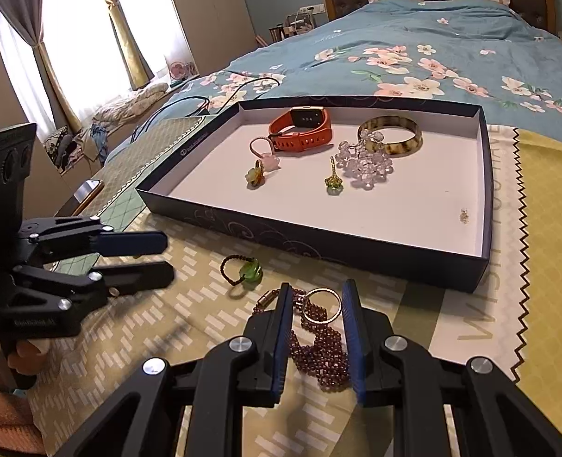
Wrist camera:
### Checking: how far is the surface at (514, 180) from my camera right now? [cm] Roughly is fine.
Approximately 17cm.

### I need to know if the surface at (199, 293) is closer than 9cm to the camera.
No.

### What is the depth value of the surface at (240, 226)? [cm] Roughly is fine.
Approximately 20cm.

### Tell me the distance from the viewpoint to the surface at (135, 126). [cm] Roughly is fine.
Approximately 192cm.

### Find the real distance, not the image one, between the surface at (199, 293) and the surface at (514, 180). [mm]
Approximately 258mm.

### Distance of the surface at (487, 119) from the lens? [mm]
Approximately 347mm.

